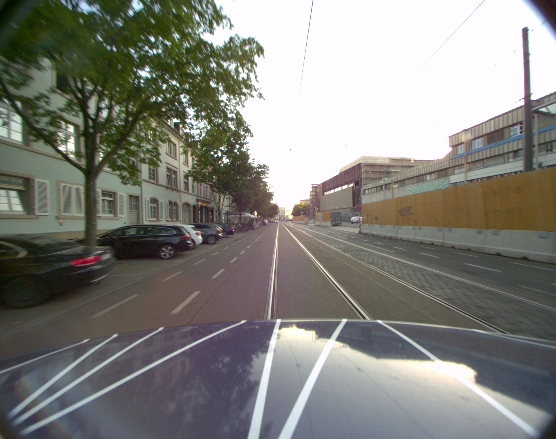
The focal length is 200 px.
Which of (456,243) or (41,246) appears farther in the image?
(456,243)

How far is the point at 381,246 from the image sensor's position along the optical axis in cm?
1135

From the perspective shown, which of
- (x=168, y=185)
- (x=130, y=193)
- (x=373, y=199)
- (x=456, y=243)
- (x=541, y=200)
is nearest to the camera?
(x=541, y=200)

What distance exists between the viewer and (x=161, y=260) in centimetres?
817

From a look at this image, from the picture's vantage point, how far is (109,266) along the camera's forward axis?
501 cm

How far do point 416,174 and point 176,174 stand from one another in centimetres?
4733

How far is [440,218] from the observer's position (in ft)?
33.7

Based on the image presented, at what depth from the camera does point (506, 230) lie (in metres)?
7.35

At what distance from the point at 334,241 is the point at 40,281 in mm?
13397

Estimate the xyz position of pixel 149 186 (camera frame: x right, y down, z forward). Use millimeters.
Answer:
(-10730, -2918, 16145)

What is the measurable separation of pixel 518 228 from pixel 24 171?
63.8 feet

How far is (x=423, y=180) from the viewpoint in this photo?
41.8m

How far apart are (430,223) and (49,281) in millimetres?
14883

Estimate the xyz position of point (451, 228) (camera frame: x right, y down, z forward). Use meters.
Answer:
(8.54, 0.32, 9.66)

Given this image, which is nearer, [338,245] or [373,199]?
[338,245]

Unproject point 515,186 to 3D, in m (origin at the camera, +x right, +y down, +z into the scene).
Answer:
(8.41, -1.25, 6.94)

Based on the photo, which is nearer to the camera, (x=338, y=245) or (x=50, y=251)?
(x=50, y=251)

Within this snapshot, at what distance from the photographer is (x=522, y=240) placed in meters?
6.83

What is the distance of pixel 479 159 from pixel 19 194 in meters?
49.8

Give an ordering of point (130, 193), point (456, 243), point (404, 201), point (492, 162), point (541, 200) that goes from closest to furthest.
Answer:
point (541, 200)
point (456, 243)
point (404, 201)
point (130, 193)
point (492, 162)

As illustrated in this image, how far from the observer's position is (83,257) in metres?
4.47

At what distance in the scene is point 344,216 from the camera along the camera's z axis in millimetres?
58767

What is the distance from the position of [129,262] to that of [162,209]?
1091cm
